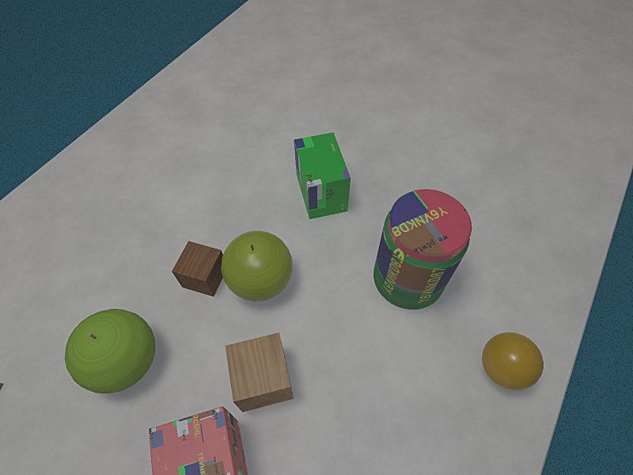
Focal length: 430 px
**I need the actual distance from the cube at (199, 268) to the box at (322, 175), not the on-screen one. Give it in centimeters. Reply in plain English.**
I get 17.8 centimeters.

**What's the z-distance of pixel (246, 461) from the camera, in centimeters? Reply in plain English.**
Approximately 41.2 centimeters.

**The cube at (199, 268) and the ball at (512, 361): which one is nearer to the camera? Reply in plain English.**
It's the ball.

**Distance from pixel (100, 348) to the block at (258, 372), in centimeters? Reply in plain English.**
Looks like 14.7 centimeters.

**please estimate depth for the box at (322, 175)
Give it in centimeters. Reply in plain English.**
Somewhere near 50.7 centimeters.

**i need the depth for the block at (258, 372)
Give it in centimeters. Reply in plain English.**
About 40.3 centimeters from the camera.

